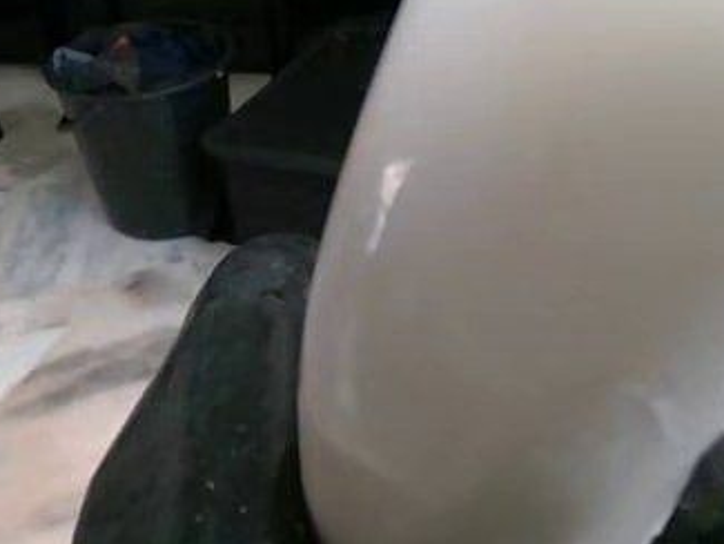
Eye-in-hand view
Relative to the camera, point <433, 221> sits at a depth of 3.3 inches.
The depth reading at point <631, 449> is 3.3 inches.
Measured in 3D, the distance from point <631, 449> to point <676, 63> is 1.4 inches.
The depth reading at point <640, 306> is 3.0 inches.
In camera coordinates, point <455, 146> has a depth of 3.2 inches.
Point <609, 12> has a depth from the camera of 2.8 inches.
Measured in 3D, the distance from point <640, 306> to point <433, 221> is 0.8 inches.
